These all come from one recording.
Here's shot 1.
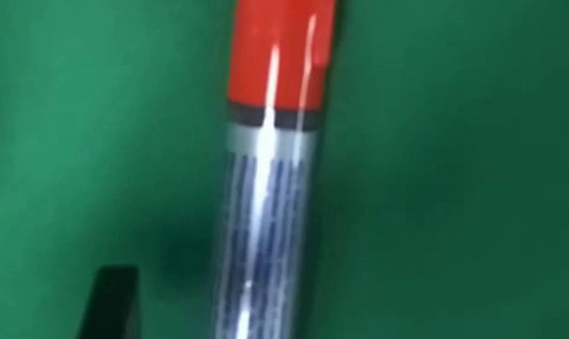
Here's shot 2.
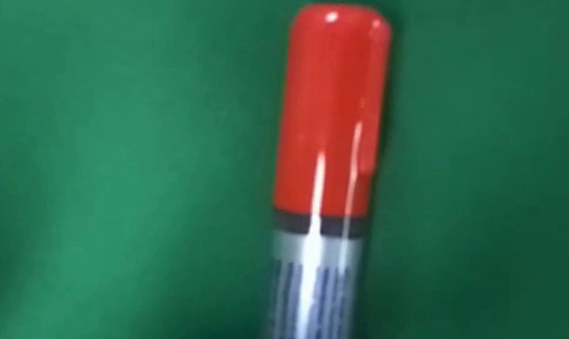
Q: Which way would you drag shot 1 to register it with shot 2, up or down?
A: down
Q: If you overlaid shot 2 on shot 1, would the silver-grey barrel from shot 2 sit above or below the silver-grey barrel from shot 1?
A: below
